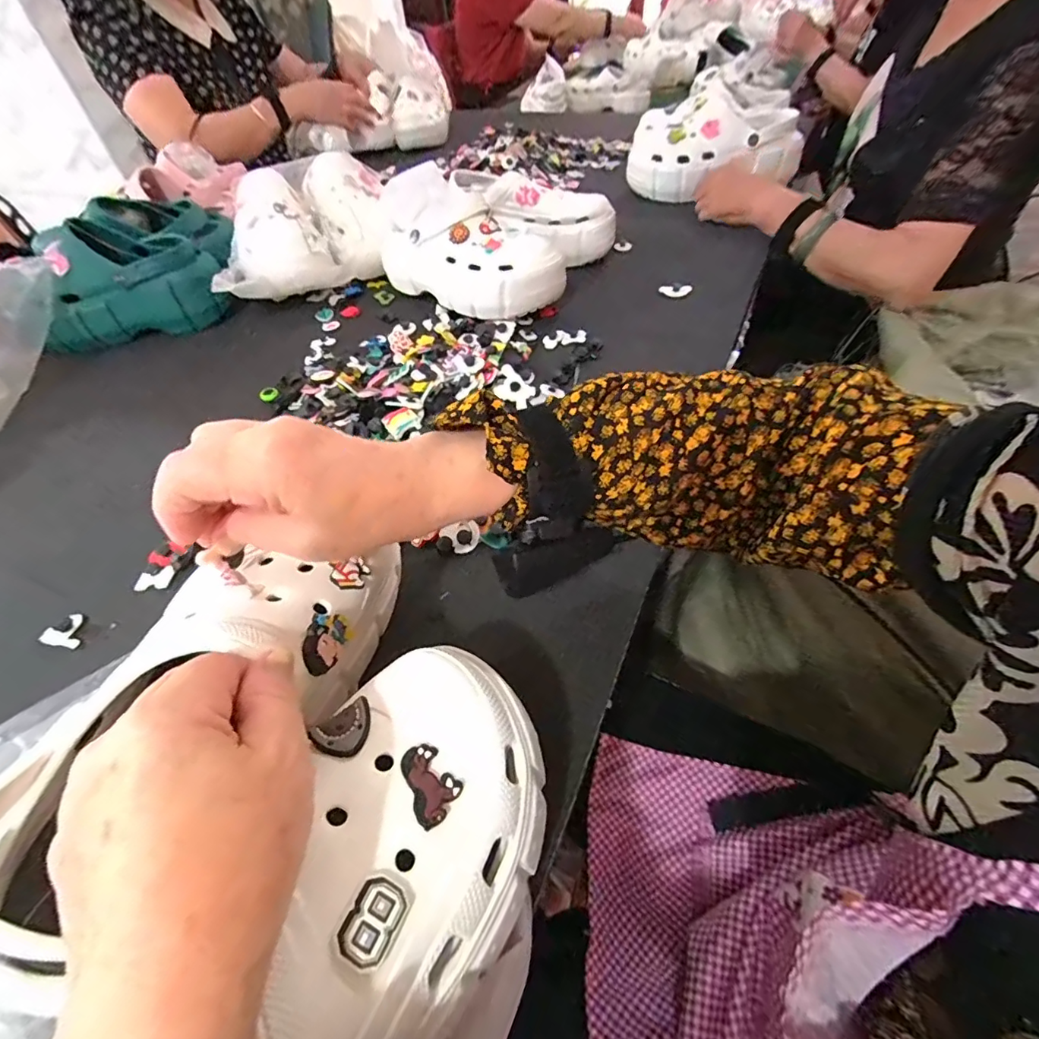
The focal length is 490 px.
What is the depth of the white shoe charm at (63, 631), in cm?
35.3
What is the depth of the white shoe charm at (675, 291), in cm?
61.2
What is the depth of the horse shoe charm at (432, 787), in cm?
19.8
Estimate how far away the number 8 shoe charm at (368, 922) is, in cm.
16.8
